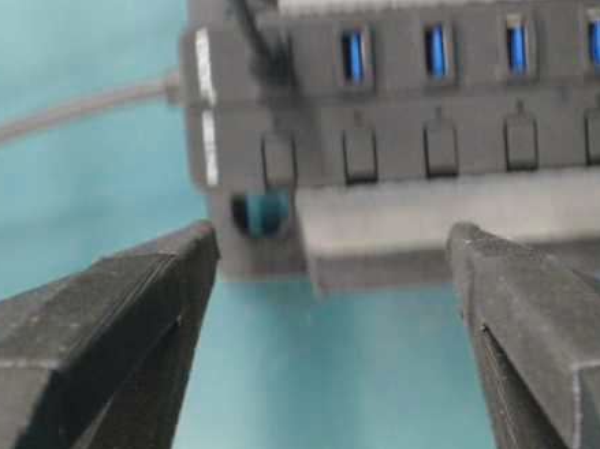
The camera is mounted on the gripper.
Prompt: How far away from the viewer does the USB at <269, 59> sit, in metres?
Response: 0.215 metres

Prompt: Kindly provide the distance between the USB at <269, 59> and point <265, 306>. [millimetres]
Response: 97 millimetres

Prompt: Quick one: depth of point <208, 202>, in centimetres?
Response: 28.0 centimetres

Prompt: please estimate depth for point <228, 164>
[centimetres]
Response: 22.9 centimetres

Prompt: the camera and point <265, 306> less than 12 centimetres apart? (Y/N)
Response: N

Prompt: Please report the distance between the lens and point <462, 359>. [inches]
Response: 11.1 inches

